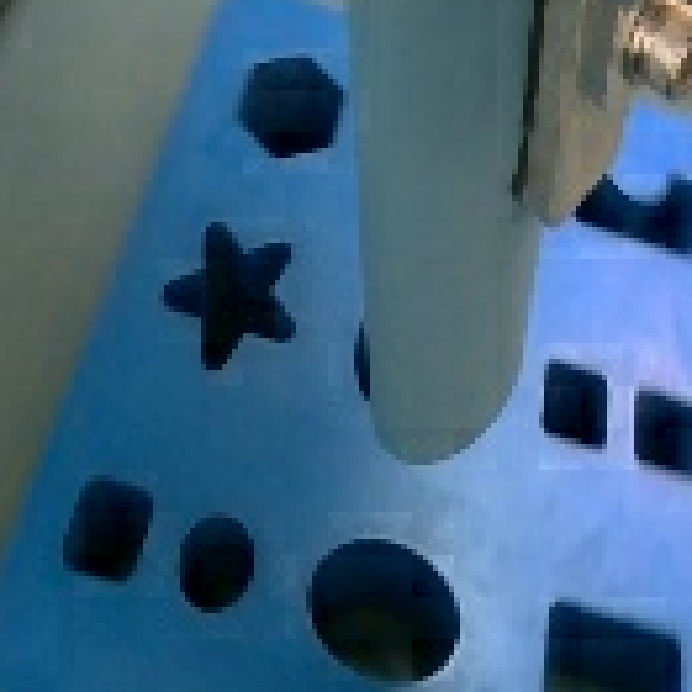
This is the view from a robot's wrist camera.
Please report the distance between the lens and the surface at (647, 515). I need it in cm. 26.8
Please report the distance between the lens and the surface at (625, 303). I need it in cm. 30.0
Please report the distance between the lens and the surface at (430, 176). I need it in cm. 12.4
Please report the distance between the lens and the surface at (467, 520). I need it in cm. 26.5
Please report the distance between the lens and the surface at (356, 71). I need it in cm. 12.2
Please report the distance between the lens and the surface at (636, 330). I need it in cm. 29.6
